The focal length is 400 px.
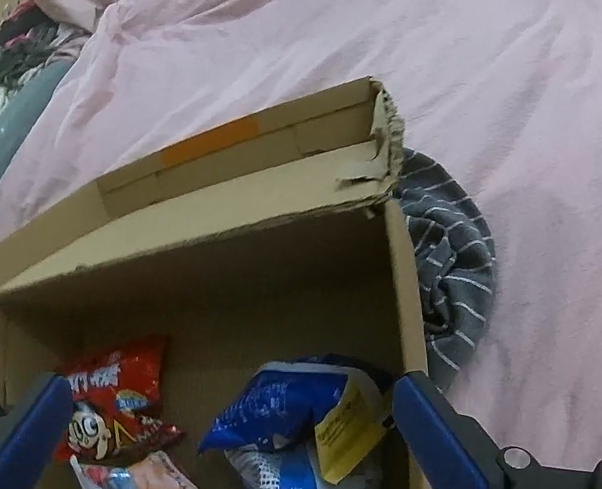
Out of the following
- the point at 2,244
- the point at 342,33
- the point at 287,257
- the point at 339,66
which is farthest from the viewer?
the point at 342,33

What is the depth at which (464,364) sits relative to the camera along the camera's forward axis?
0.755 feet

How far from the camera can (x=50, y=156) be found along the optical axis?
1.575 ft

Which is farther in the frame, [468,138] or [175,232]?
[468,138]

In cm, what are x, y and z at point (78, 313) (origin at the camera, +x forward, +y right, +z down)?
(27.1, -17.1, 5.3)

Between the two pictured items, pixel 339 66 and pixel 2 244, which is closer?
pixel 2 244

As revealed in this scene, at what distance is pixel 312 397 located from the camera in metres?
0.16

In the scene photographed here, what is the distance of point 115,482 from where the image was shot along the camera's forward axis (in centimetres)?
18.0

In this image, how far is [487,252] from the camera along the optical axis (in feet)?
0.77

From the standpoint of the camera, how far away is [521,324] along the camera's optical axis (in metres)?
0.23

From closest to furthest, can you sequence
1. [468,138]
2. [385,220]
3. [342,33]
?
[385,220], [468,138], [342,33]

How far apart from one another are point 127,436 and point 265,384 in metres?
0.11

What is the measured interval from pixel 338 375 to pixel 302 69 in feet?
1.52

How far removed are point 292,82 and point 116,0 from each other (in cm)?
69.6

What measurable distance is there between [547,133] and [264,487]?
34.0 cm

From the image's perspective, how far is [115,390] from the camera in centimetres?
22.0

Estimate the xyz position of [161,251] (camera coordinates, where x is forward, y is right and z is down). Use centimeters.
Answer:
(17.0, -6.2, 0.3)

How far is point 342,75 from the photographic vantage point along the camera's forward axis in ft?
1.49

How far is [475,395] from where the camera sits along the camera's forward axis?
0.21 metres

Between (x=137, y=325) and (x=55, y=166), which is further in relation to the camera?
(x=55, y=166)

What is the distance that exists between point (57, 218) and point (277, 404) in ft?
0.89

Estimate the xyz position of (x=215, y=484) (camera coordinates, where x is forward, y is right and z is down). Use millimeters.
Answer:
(218, -50, 155)

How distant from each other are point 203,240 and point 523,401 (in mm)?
203
